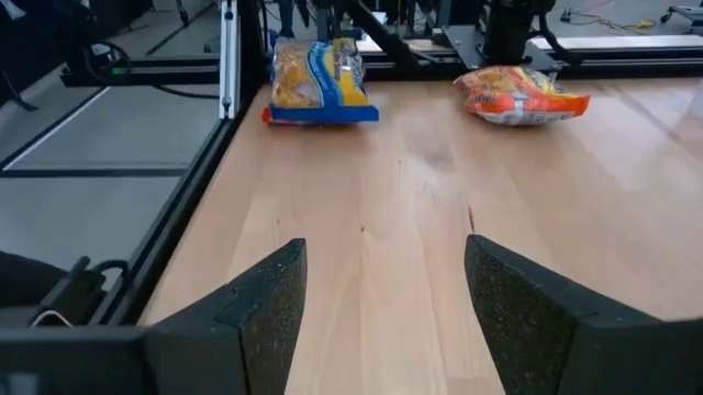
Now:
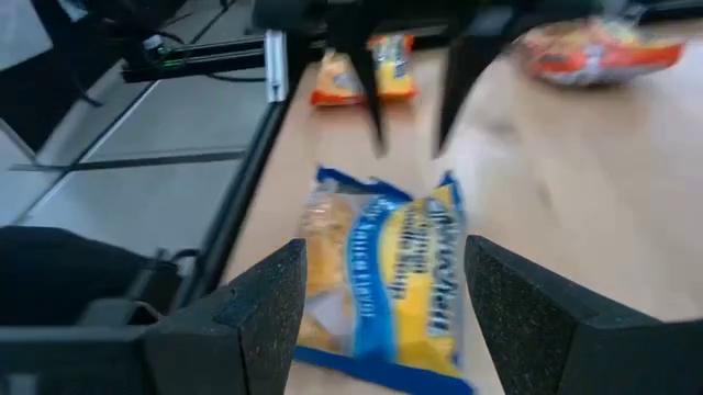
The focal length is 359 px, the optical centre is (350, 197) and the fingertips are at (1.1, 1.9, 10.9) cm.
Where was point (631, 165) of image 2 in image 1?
[546, 199]
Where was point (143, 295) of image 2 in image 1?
[58, 305]
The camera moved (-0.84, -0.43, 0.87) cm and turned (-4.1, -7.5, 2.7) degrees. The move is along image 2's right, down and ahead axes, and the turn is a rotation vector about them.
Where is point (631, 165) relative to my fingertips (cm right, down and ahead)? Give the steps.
Match in image 1: (546, 199)
Lens distortion: small, but there's too little parallax to triangulate reliably
Depth by eye ≈ 27.1 cm
Right of the camera ≈ 21.5 cm
Down from the camera ≈ -2.5 cm
From the fingertips = (right, down, depth) − fingertips = (21.5, -2.5, 27.1) − (1.1, 1.9, 10.9) = (20.4, -4.4, 16.2) cm
Between the fingers? no
